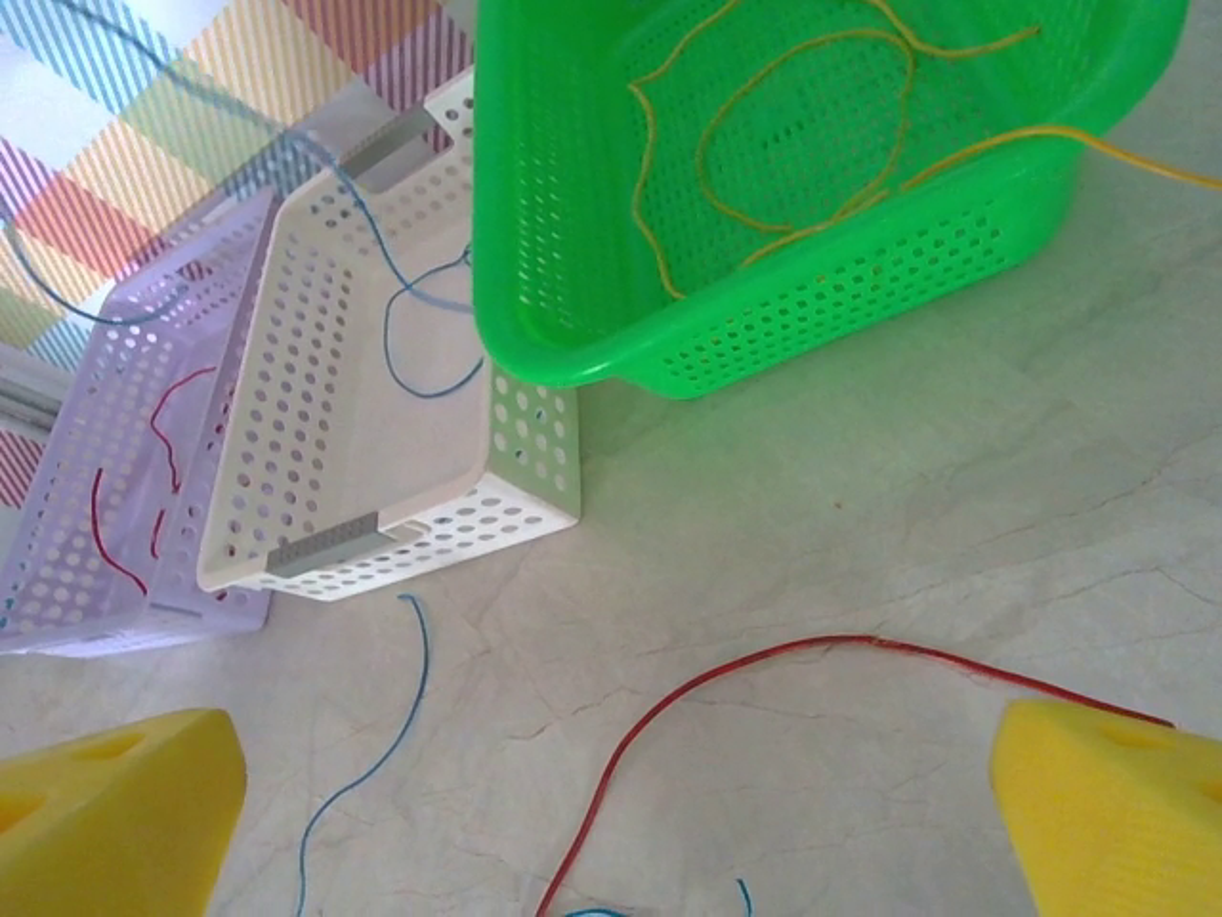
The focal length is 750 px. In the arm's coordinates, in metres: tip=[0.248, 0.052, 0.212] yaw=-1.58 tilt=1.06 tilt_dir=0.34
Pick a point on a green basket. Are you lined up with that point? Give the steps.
Green basket: at (575, 310)
Where the gripper would land, going straight down: (941, 822)
Gap right in the picture: about -0.111 m
Gap up in the picture: about 0.228 m
Picture right, in the arm's axes = (cos(yaw), sin(yaw)) = (cos(-1.58), sin(-1.58)) = (-0.009, -1.000)
Picture up, in the arm's axes = (-sin(yaw), cos(yaw)) = (1.000, -0.009)
Move = gap right * picture right + gap up * picture up = -0.111 * (-0.009, -1.000) + 0.228 * (1.000, -0.009) = (0.229, 0.109) m
New position = tip + move = (0.248, 0.052) + (0.229, 0.109) = (0.477, 0.161) m
Distance to move = sqrt(0.229^2 + 0.109^2) = 0.254 m
Lined up (within 0.02 m)? 0.254 >= 0.02, so no
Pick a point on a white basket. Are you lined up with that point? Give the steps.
White basket: at (358, 486)
Where the gripper would land, going straight down: (941, 822)
Gap right in the picture: about -0.315 m
Gap up in the picture: about 0.209 m
Picture right, in the arm's axes = (cos(yaw), sin(yaw)) = (cos(-1.58), sin(-1.58)) = (-0.009, -1.000)
Picture up, in the arm's axes = (-sin(yaw), cos(yaw)) = (1.000, -0.009)
Move = gap right * picture right + gap up * picture up = -0.315 * (-0.009, -1.000) + 0.209 * (1.000, -0.009) = (0.212, 0.313) m
New position = tip + move = (0.248, 0.052) + (0.212, 0.313) = (0.460, 0.365) m
Distance to move = sqrt(0.212^2 + 0.313^2) = 0.378 m
Lined up (within 0.02 m)? 0.378 >= 0.02, so no
